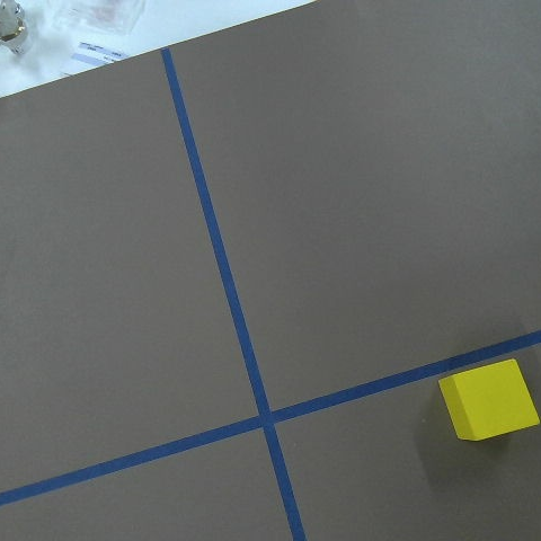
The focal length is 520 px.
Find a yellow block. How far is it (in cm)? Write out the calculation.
Location: (488, 400)
Edge pixels: (450, 412), (527, 390)
Size in pixels = sqrt((527 - 450)^2 + (412 - 390)^2) = 80 px
Real size: about 6.0 cm
Distance = focal length * real size / size in pixels = 520 * 6.0 / 80 = 39.0 cm
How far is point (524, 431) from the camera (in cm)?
42.7
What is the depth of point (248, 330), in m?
0.471
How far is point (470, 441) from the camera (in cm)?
42.9
